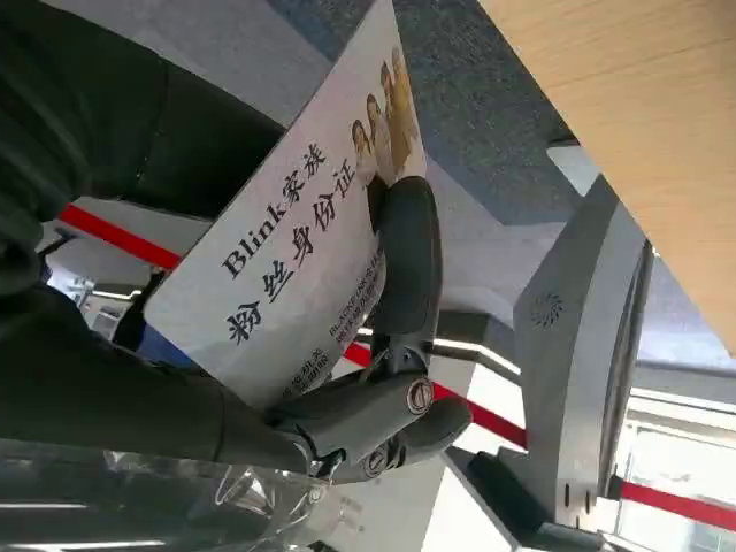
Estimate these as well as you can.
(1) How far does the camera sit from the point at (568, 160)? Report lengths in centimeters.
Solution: Roughly 144.7 cm.
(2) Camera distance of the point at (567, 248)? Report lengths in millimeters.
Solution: Roughly 1276 mm.
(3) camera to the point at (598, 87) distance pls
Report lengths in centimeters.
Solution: Roughly 22.8 cm.
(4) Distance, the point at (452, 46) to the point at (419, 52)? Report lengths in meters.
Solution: Roughly 0.098 m.
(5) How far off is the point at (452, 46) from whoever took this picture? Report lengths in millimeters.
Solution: Roughly 1248 mm.
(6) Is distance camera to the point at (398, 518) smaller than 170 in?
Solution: Yes.
